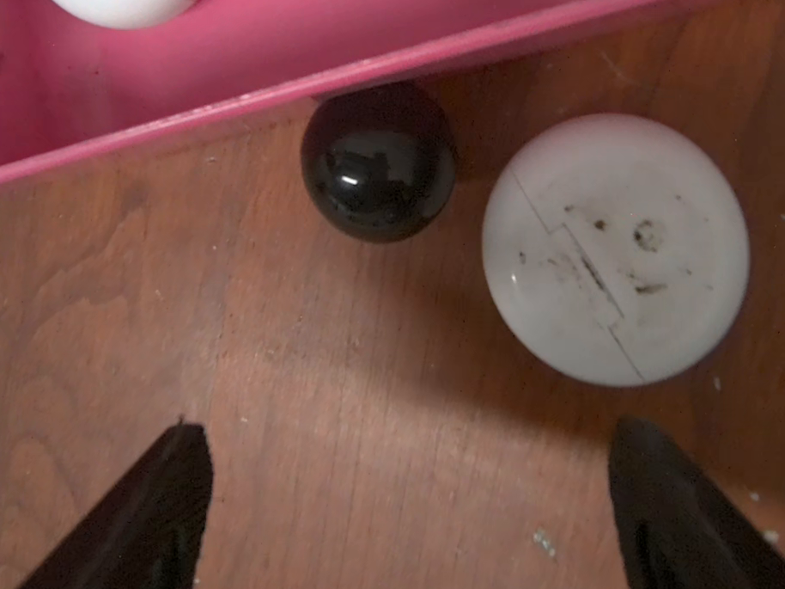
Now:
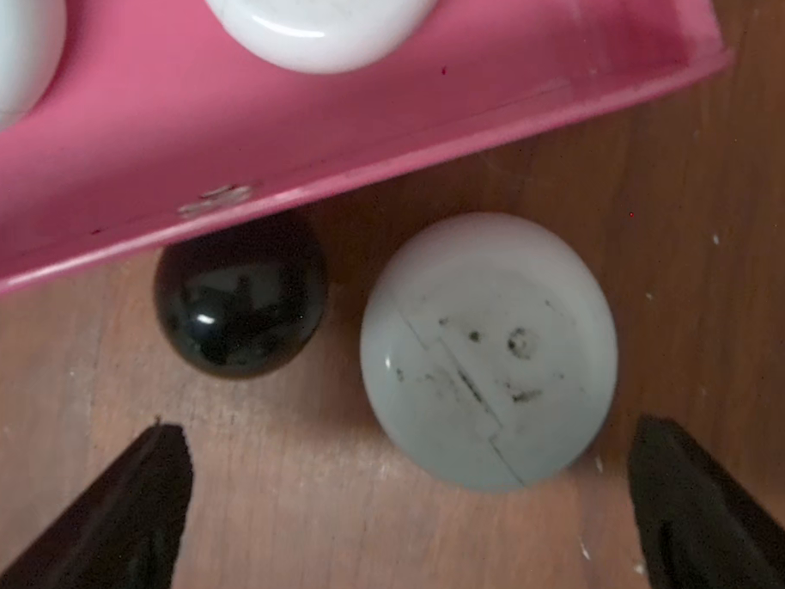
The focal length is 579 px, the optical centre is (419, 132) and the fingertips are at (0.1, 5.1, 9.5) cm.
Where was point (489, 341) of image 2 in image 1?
[614, 231]
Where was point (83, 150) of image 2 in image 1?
[238, 41]
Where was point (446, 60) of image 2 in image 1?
out of view
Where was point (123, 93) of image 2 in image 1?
out of view
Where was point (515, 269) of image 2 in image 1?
[646, 161]
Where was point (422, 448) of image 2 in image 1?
[538, 332]
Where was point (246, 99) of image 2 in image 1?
out of view
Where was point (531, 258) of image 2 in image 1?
[662, 153]
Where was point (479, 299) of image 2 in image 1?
[607, 189]
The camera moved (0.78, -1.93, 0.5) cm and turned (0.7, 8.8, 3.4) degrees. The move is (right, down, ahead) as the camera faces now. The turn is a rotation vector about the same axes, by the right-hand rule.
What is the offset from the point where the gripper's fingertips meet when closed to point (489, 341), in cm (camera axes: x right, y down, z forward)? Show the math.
Match in image 1: (614, 231)
Lens distortion: small
Corrected for the turn = (614, 231) rotated by (-0.7, -8.8, -3.4) degrees = (525, 226)
Parallax in y = 226 − 341 = -115 px
Pixels from centre = 226 − 132 = 94 px
Depth = (focal length × move down − pixels from centre × move ahead) ÷ parallax = (579 × (-1.93) − 94 × 0.5) ÷ (-115) = (-1117.47 − 47) ÷ (-115) = -1164.47 ÷ (-115) = 10.1 cm
Right of the camera ≈ 1.2 cm
Down from the camera ≈ 3.4 cm
Offset = (right, down, depth) − fingertips = (1.2, 3.4, 10.1) − (0.1, 5.1, 9.5) = (1.1, -1.7, 0.6) cm
Is that point where the fingertips would close? maybe
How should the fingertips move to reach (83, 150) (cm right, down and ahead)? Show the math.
Match in image 1: (238, 41)
Lens distortion: small, but non-square pixels can throw off triangulation
Depth by eye ≈ 12.8 cm
Right of the camera = (x − centre x) × depth ÷ focal length = (83 − 419) × 12.8 ÷ 579 = -7.4 cm
Down from the camera = (y − centre y) × depth ÷ focal length = (150 − 132) × 12.8 ÷ 579 = 0.4 cm
Offset = (right, down, depth) − fingertips = (-7.4, 0.4, 12.8) − (0.1, 5.1, 9.5) = (-7.5, -4.7, 3.3) cm
Is that point where the fingertips would close? no
